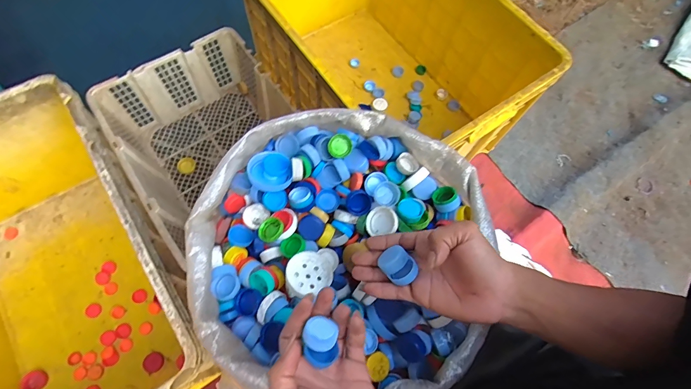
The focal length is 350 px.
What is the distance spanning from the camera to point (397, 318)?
0.415 metres

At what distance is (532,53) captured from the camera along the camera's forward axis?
2.322ft

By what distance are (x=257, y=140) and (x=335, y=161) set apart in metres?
0.107

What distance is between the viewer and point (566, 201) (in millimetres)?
1371

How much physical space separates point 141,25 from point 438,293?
2774mm

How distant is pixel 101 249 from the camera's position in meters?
0.846

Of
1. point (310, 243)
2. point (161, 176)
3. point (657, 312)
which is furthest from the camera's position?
point (161, 176)

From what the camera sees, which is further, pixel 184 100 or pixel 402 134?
pixel 184 100

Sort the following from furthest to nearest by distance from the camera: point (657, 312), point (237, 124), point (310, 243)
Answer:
point (237, 124) > point (310, 243) > point (657, 312)

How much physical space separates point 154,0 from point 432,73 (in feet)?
7.175

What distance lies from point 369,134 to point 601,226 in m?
1.335

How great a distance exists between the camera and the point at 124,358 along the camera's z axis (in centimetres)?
76.2

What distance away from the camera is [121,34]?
2.330 metres

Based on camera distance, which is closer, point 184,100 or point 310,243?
point 310,243

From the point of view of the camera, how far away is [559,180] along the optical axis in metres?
1.462

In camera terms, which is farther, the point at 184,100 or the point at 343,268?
the point at 184,100

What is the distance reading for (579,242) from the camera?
4.473ft

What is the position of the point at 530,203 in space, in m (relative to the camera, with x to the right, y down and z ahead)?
(0.744, 0.034, 1.416)

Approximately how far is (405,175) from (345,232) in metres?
0.113

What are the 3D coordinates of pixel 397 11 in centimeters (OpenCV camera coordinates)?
(14.9, -52.6, 101.5)

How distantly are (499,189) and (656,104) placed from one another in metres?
0.825

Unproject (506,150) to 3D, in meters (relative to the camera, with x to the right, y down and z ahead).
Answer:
(0.686, -0.188, 1.508)

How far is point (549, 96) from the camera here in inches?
61.56
